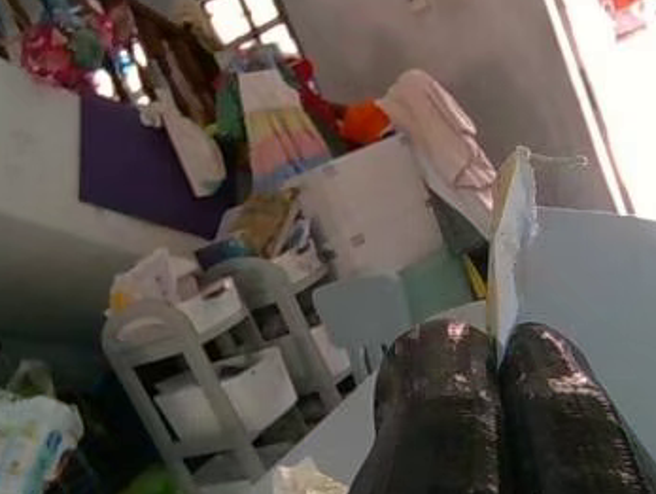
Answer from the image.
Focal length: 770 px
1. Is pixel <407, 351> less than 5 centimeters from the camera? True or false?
false
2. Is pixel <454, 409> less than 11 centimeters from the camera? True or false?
true
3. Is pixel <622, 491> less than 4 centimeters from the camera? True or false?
false
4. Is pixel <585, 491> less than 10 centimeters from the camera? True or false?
true
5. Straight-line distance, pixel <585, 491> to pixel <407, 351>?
3.3 centimeters
